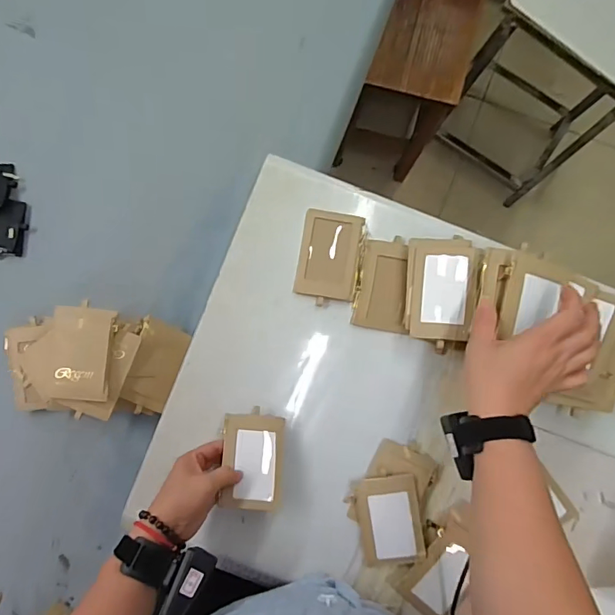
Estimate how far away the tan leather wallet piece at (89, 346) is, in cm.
54.1
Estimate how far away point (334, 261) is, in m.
0.58
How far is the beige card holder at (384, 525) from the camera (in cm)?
56.0
